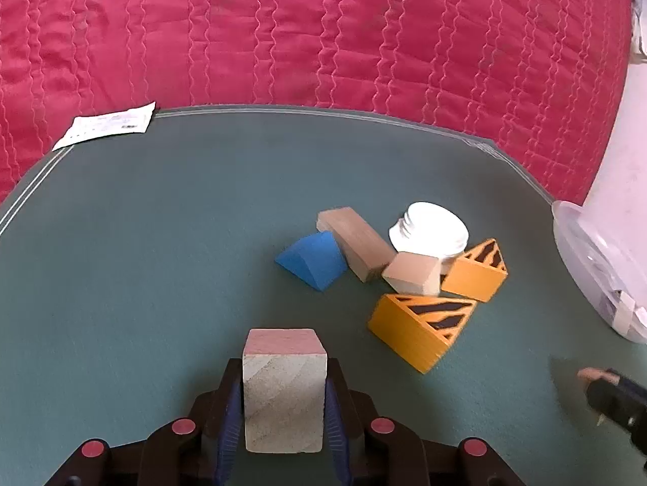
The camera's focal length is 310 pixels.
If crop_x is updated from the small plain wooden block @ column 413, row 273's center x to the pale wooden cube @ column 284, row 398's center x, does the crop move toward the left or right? left
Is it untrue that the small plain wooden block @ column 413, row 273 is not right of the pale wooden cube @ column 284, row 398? yes
